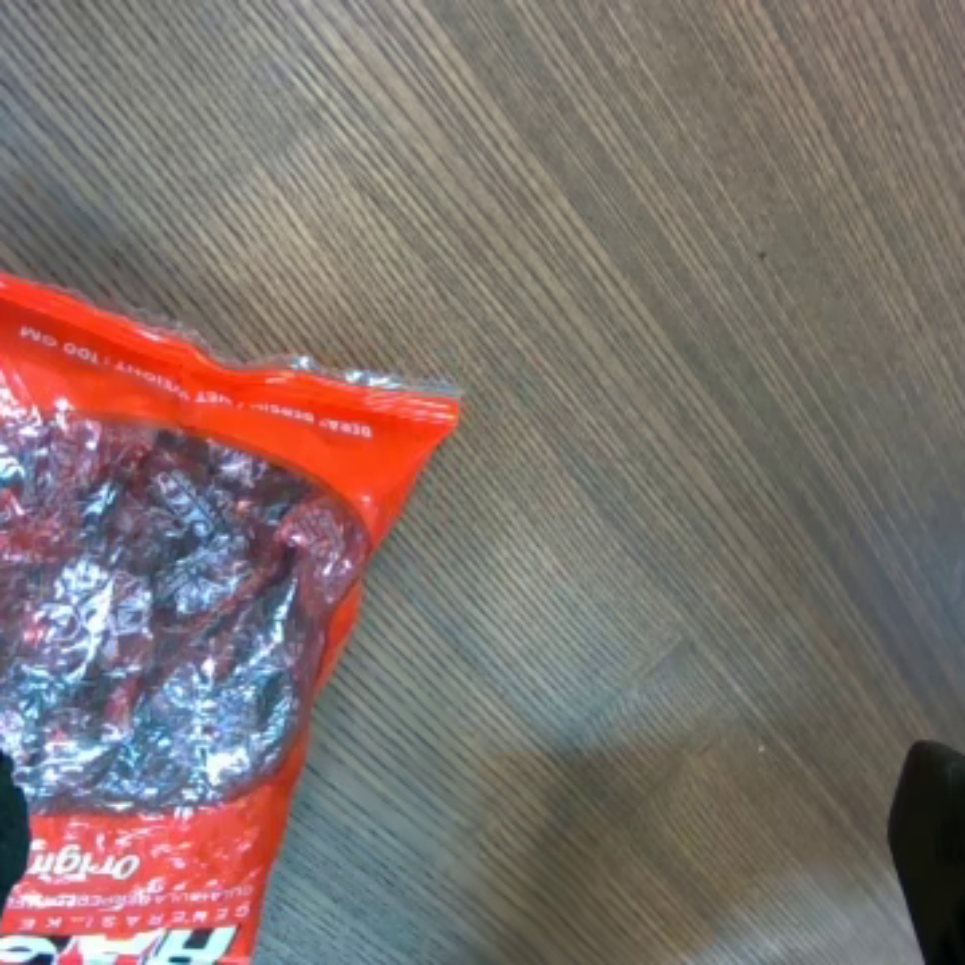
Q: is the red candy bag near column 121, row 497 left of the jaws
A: Yes.
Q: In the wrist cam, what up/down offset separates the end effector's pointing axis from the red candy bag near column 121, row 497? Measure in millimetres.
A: 2 millimeters up.
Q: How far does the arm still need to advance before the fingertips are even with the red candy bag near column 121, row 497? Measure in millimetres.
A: ~67 millimeters.
